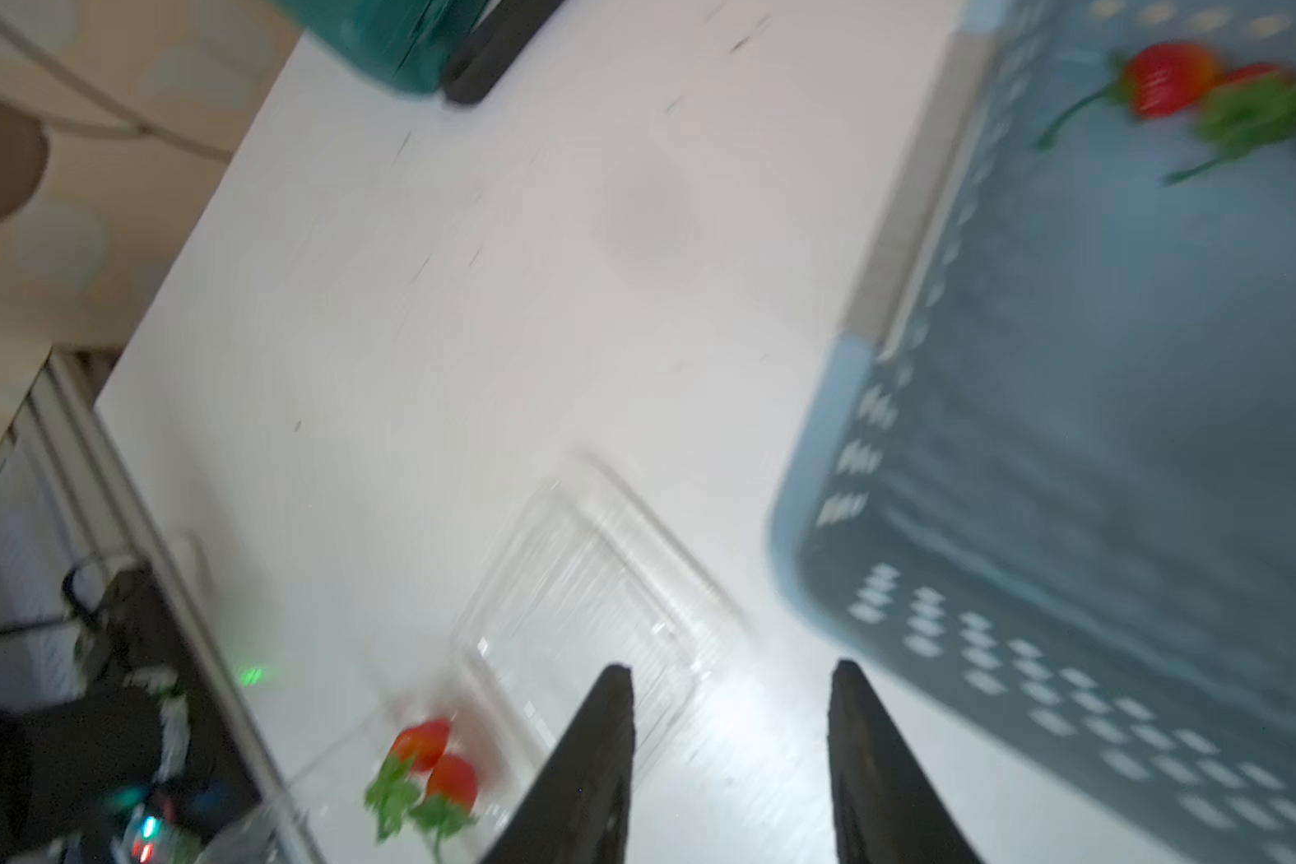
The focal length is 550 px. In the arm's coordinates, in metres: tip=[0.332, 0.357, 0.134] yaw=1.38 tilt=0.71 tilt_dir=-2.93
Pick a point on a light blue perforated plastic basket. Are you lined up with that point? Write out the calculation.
Light blue perforated plastic basket: pixel (1116, 496)
Spot straight below the gripper: (817, 591)
Error right in the picture: about 0.099 m
Error up in the picture: about 0.033 m
Picture right, in the arm's axes = (cos(yaw), sin(yaw)) = (cos(1.38), sin(1.38)) = (0.190, 0.982)
Picture up, in the arm's axes = (-sin(yaw), cos(yaw)) = (-0.982, 0.190)
Move = error right * picture right + error up * picture up = 0.099 * (0.190, 0.982) + 0.033 * (-0.982, 0.190) = (-0.014, 0.103) m
Target = tip + move = (0.332, 0.357) + (-0.014, 0.103) = (0.318, 0.460) m
Length of the move = sqrt((-0.014)^2 + 0.103^2) = 0.104 m
Lined up (within 0.02 m)? 0.104 >= 0.02, so no
